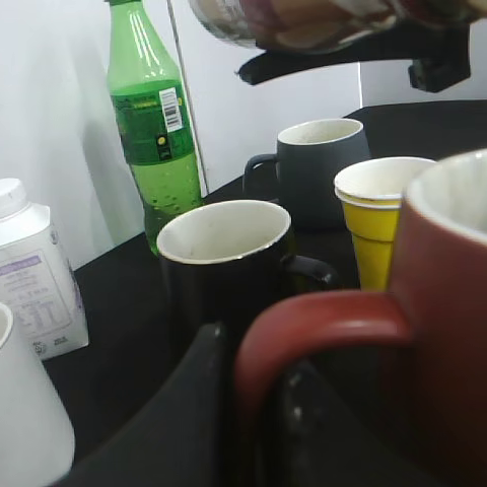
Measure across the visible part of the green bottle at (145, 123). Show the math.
Actual size: about 5.8 cm
Endpoints: (119, 130), (188, 114)
Apparent size = sqrt((188 - 119)^2 + (130 - 114)^2) = 71 px
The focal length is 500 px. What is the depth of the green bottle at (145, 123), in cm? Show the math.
Depth = focal length * actual size / apparent size = 500 * 5.8 / 71 = 40.8 cm
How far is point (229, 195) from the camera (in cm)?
57.0
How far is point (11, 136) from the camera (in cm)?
41.4
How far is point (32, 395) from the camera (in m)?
0.234
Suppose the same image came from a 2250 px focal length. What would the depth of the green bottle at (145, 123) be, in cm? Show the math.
Depth = focal length * actual size / apparent size = 2250 * 5.8 / 71 = 183.8 cm
